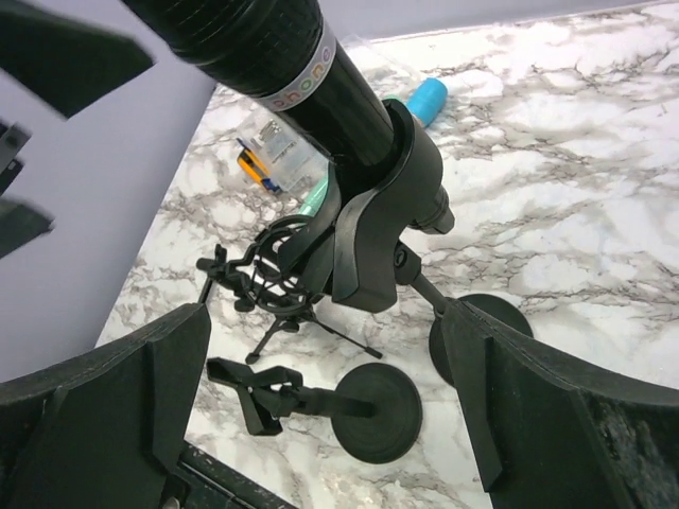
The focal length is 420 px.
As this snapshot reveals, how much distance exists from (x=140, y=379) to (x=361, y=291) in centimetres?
10.4

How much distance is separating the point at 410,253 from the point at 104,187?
741 millimetres

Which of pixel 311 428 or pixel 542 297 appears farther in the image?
pixel 311 428

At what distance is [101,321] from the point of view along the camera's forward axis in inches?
31.87

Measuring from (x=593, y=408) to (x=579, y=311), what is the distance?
1.373 ft

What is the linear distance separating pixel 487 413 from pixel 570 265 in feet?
1.307

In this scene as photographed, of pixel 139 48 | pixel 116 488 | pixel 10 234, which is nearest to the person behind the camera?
pixel 116 488

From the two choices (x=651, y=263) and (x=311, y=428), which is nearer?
(x=651, y=263)

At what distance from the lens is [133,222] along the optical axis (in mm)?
835

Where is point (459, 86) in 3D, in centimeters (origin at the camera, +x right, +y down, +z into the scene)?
(17.1, -24.8, 60.2)

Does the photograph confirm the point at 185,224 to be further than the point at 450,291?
Yes

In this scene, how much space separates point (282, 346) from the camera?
1.885 feet

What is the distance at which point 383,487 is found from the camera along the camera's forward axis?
17.63 inches

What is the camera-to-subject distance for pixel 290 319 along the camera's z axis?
51.4 cm

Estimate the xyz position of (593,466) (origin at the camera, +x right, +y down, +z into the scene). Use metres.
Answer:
(0.038, 0.032, 0.062)

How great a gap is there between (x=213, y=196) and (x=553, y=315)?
0.590 m

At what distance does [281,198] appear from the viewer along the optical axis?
2.233 ft

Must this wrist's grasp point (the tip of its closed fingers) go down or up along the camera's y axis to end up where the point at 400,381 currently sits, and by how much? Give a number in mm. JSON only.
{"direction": "down", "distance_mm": 121}

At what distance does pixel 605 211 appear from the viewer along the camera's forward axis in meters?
0.448

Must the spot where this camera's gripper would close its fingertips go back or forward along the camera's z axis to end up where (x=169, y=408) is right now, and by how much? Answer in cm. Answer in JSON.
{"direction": "back", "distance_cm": 3.5}

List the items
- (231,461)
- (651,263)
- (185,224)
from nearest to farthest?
(651,263), (231,461), (185,224)

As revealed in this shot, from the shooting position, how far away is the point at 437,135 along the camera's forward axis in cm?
58.7

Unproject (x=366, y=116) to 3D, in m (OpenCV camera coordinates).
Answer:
(0.009, -0.055, 0.163)

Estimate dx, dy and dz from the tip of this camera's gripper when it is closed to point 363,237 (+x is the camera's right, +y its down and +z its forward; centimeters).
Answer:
(1.6, -2.9, 4.0)

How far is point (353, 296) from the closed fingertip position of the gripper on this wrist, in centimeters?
3.6

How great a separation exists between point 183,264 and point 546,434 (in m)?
0.732

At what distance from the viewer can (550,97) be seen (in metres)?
0.530
